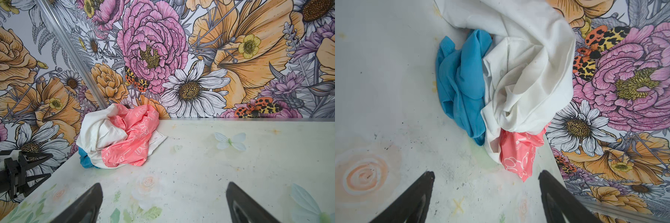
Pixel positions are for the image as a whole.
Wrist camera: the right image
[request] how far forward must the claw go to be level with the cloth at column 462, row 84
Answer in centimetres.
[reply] About 12.2 centimetres along the axis.
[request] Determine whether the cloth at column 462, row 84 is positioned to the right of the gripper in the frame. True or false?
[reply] false
